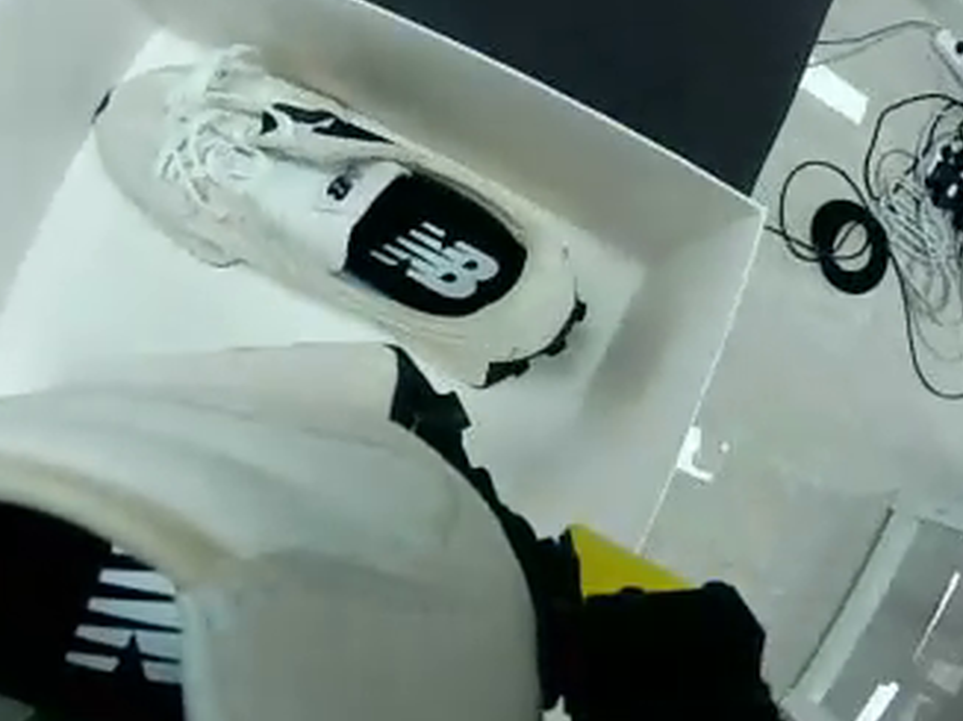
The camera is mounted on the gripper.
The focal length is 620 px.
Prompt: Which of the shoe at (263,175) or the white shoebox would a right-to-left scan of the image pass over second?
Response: the white shoebox

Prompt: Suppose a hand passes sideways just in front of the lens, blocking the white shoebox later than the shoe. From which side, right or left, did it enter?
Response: right

